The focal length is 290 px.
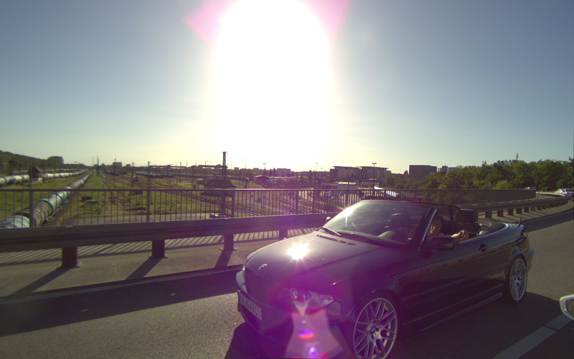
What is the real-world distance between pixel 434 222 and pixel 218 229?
3830mm

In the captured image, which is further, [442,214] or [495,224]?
[442,214]

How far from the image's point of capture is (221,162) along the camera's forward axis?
65.6 metres

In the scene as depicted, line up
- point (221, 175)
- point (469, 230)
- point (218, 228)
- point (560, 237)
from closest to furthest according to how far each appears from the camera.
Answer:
point (469, 230) < point (218, 228) < point (560, 237) < point (221, 175)

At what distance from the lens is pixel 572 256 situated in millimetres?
6221

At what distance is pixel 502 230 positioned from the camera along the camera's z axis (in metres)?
3.54

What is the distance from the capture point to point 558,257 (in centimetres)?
622

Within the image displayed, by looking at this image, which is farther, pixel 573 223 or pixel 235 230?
pixel 573 223

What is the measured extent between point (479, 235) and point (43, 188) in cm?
835

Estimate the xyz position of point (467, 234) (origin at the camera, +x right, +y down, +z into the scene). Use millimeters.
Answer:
(2396, 686, 3967)

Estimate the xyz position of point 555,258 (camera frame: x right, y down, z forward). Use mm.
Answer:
(5498, 1532, 6088)

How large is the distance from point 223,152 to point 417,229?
63.5 metres

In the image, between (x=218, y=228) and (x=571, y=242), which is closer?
(x=218, y=228)

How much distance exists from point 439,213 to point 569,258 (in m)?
3.66

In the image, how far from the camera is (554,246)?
24.2 ft

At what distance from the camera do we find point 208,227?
5.62 metres

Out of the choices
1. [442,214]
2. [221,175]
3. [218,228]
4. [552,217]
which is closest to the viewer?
[442,214]

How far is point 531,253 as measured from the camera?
4.17 metres

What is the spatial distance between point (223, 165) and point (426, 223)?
63.5 m

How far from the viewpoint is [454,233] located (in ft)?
11.1

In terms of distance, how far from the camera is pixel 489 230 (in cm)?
351

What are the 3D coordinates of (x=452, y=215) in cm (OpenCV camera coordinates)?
(265, 52, 479)

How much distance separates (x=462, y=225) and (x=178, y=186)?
23.0 feet
